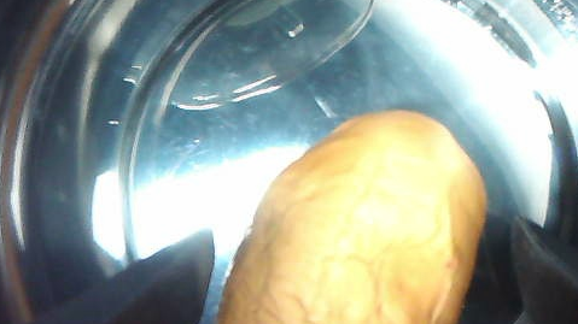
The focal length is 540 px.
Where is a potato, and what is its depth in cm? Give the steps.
Position in the image: (346, 288)
Edges: (247, 239), (465, 293)
Size in the image = sqrt((465 - 247)^2 + (293 - 239)^2) = 225 px
True size: about 4.2 cm
Depth = focal length * true size / size in the image = 540 * 4.2 / 225 = 10.1 cm
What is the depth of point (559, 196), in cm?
16.2
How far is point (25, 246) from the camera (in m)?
0.150
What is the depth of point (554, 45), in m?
0.156
